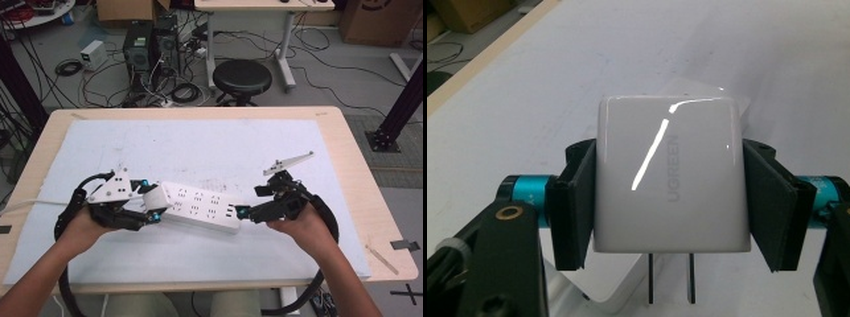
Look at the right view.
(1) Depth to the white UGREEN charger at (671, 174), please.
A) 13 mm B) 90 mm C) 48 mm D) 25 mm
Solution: B) 90 mm
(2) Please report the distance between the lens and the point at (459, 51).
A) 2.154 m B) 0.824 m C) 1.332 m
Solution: A) 2.154 m
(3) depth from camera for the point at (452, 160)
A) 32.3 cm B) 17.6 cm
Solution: A) 32.3 cm
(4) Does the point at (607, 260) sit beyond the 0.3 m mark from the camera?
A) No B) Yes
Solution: A) No
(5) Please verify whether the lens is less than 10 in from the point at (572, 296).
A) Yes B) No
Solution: A) Yes
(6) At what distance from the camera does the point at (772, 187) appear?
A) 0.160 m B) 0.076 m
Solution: B) 0.076 m
